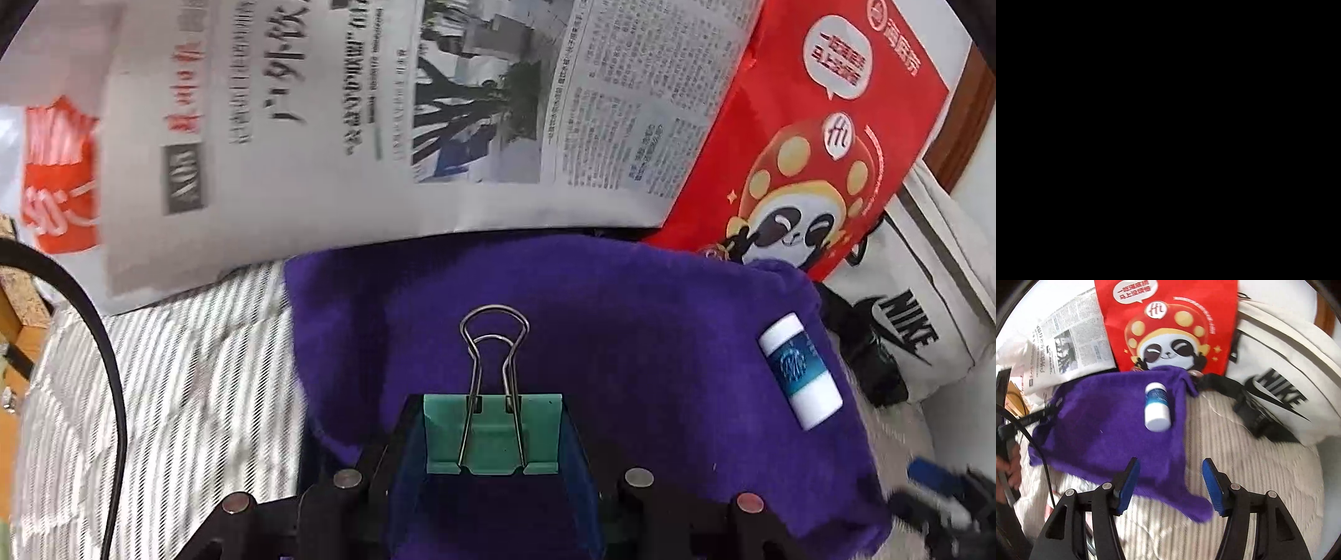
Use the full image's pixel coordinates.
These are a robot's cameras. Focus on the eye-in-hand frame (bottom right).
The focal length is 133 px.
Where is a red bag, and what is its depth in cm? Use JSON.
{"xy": [1168, 323], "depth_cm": 16.8}
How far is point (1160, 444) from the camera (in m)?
0.19
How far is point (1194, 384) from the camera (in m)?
0.24
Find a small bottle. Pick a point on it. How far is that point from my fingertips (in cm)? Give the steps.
Where the fingertips would meet: pixel (1172, 462), depth ≈ 12.9 cm
Small bottle: pixel (1156, 407), depth ≈ 18.6 cm
Forward = object depth - fingertip depth = 18.6 - 12.9 = 5.7 cm
Right of the fingertips ≈ -2.1 cm
Down from the fingertips ≈ -6.3 cm
Distance = √(forward² + right² + down²) = √(5.7² + (-2.1)² + (-6.3)²) = 8.8 cm
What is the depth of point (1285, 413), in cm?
16.7
